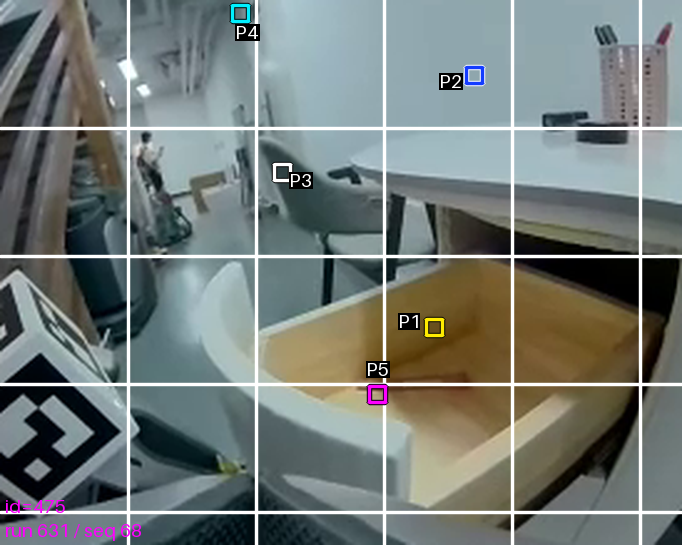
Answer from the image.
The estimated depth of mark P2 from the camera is 40 inches.
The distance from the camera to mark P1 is 18 inches.
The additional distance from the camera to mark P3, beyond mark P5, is 24 inches.
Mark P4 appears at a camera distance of 125 inches.
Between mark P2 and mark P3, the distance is 24 inches.
